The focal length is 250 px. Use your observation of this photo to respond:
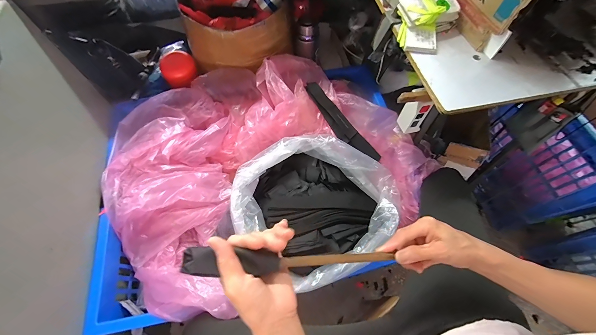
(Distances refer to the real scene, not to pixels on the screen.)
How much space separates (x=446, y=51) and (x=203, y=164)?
2.155 ft

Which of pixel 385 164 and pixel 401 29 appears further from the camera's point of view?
pixel 385 164

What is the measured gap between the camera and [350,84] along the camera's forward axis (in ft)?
2.755

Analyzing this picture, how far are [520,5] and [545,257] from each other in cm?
96.3

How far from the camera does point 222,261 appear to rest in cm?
26.2

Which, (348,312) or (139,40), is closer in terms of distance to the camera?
(348,312)

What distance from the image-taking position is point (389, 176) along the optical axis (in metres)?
0.631

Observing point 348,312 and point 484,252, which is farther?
point 348,312

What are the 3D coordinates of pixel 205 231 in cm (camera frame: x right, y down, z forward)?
(-26.1, 18.1, 71.4)

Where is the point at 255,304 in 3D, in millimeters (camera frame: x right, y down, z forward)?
(-44, 140, 261)

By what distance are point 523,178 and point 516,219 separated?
0.565 feet

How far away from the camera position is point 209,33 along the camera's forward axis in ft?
2.321

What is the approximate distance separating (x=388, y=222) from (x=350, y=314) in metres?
0.500

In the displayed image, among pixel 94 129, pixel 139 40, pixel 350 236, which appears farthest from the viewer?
pixel 139 40

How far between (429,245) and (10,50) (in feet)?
2.601

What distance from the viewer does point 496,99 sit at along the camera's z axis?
467mm

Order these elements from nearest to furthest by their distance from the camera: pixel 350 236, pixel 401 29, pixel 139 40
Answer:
pixel 401 29
pixel 350 236
pixel 139 40

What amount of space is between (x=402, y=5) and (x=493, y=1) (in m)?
0.157

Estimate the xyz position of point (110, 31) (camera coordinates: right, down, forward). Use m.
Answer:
(-0.722, -0.522, 0.976)

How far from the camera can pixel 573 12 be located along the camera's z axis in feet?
1.720

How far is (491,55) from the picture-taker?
50.3 cm

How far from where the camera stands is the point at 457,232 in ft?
1.146

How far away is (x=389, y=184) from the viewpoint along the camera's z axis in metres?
0.644
